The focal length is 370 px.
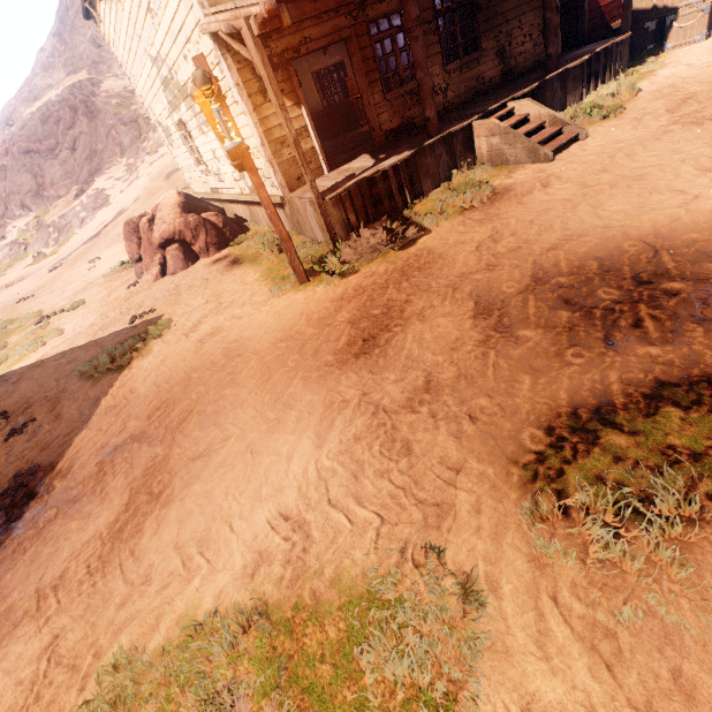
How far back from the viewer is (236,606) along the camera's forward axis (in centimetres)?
256

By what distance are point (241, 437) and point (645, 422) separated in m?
3.54

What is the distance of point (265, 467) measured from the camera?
137 inches

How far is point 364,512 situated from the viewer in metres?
2.76

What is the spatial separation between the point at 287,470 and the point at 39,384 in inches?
270

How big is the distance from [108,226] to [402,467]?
81.3 feet

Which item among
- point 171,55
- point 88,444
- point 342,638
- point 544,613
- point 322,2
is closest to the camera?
point 544,613

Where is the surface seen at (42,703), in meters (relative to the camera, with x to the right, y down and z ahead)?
(-2.11, 2.34, 2.51)

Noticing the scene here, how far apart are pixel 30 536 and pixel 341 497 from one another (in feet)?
11.4

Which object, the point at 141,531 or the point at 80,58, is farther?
the point at 80,58

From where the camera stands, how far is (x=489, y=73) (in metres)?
9.99

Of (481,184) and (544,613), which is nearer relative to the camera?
(544,613)

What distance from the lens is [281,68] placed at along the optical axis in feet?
24.0

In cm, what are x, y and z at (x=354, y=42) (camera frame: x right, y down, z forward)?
(-4, -667, 775)

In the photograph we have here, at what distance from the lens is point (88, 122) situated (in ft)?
105

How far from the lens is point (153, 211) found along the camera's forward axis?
438 inches

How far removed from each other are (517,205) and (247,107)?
18.1ft

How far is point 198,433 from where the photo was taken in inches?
167

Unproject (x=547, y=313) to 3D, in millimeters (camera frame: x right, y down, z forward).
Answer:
(1984, -436, 3807)

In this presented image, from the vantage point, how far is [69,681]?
2566 mm

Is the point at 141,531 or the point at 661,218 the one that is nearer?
the point at 141,531

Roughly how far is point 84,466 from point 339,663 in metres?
4.07

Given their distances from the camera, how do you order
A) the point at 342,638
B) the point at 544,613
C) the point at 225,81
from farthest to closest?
the point at 225,81 → the point at 342,638 → the point at 544,613
